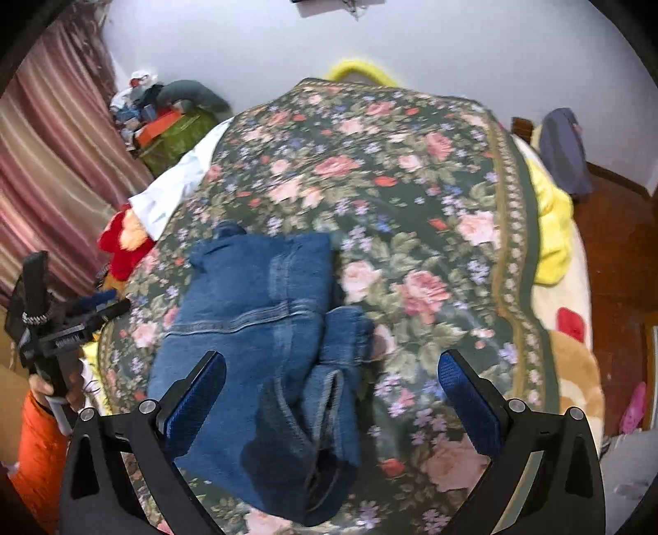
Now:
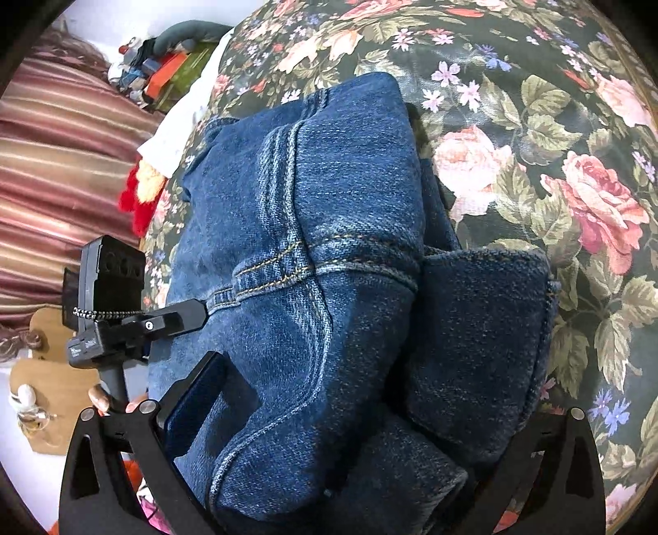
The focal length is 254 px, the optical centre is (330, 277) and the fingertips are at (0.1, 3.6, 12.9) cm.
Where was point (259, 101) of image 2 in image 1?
[251, 214]
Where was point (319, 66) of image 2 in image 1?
[296, 208]
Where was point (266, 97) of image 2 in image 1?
[257, 213]
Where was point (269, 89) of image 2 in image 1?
[261, 208]
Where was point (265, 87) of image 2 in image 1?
[258, 206]
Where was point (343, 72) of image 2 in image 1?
[308, 218]
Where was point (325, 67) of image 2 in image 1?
[299, 211]
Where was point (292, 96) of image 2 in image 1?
[276, 223]
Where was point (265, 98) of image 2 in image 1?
[256, 214]
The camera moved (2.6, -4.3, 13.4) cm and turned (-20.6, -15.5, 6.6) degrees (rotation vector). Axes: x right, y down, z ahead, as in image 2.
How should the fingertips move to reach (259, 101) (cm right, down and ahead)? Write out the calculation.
In image 1: (251, 214)
Lens distortion: too large to triangulate
Depth ≈ 19.2 cm
Right of the camera ≈ -6.8 cm
Down from the camera ≈ -16.7 cm
From the fingertips = (right, down, depth) − fingertips = (-6.8, -16.7, 19.2) − (0.1, 3.6, 12.9) = (-6.9, -20.3, 6.3) cm
Between the fingers? no
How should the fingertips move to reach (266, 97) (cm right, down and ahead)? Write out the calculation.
In image 1: (257, 213)
Lens distortion: too large to triangulate
Depth ≈ 18.1 cm
Right of the camera ≈ -5.8 cm
Down from the camera ≈ -16.3 cm
From the fingertips = (right, down, depth) − fingertips = (-5.8, -16.3, 18.1) − (0.1, 3.6, 12.9) = (-5.9, -19.9, 5.2) cm
Between the fingers? no
